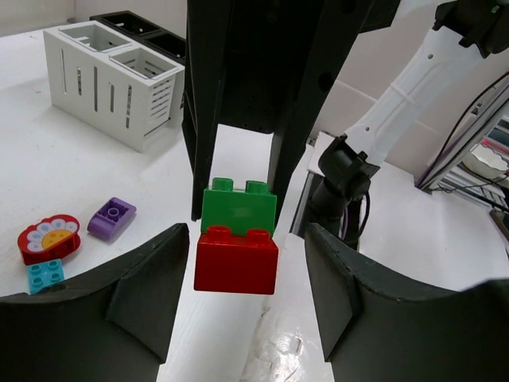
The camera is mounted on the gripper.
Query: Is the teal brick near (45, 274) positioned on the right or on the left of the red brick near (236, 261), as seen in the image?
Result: left
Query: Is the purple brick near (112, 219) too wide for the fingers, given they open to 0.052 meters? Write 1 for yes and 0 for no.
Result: 0
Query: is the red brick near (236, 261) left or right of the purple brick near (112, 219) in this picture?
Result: right
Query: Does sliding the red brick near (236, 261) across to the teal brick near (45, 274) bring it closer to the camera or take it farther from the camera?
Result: farther
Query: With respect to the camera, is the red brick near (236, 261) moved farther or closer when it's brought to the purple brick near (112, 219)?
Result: farther
